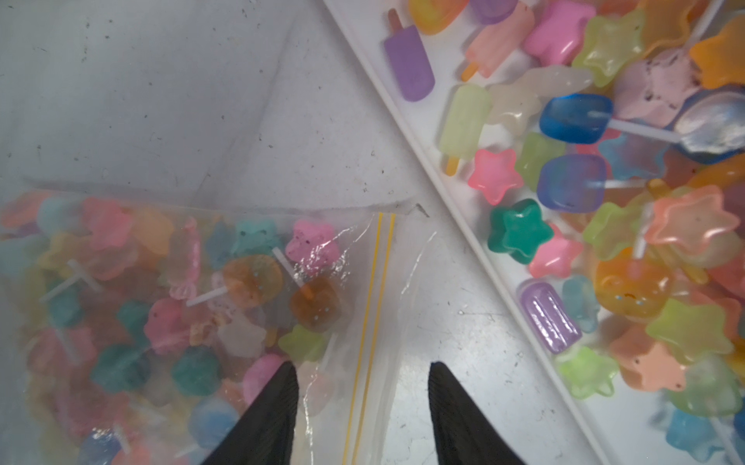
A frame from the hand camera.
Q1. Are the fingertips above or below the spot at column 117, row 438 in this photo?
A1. above

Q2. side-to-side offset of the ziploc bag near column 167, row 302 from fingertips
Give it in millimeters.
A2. left: 92 mm

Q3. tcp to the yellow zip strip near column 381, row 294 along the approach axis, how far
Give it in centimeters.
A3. 3.6 cm

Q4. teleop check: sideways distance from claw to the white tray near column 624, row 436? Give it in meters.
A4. right: 0.113 m

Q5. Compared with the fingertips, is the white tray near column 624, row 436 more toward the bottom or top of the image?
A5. bottom

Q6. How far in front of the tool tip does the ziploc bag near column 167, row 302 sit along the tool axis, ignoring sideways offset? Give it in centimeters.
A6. 3.0 cm

